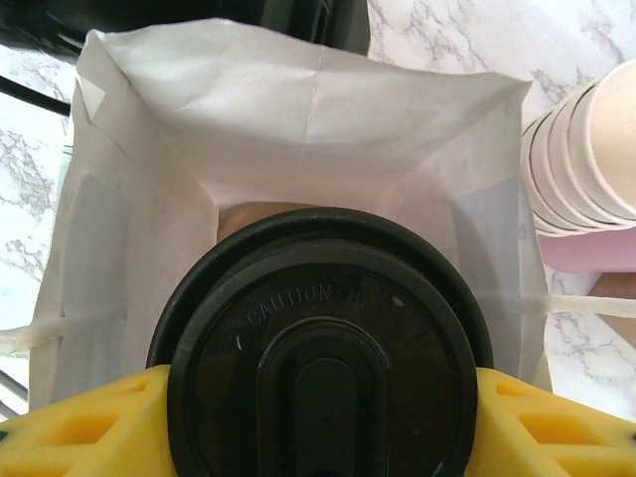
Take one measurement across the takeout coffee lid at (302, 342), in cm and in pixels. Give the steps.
Real size ≈ 7.8 cm
Endpoints: (153, 342), (488, 342)
Size in the image = 488 − 153 = 335 px
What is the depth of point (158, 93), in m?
0.136
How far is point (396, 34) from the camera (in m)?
0.395
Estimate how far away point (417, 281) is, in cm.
8.2
